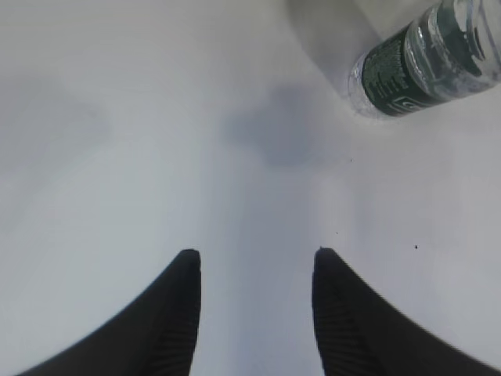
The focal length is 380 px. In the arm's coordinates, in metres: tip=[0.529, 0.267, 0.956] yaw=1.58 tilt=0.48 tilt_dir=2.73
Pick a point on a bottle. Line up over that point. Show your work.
Bottle: at (444, 58)
Going straight down, the gripper lands at: (204, 231)
Error right in the picture ≈ 0.123 m
Error up in the picture ≈ 0.106 m
Picture right, in the arm's axes = (cos(yaw), sin(yaw)) = (cos(1.58), sin(1.58)) = (-0.009, 1.000)
Picture up, in the arm's axes = (-sin(yaw), cos(yaw)) = (-1.000, -0.009)
Move = error right × picture right + error up × picture up = 0.123 × (-0.009, 1.000) + 0.106 × (-1.000, -0.009) = (-0.107, 0.122) m
Goal = tip + move = (0.529, 0.267) + (-0.107, 0.122) = (0.422, 0.389) m
Length of the move = √((-0.107)² + 0.122²) = 0.162 m
Lined up already (within 0.02 m)? 0.162 ≥ 0.02, so no
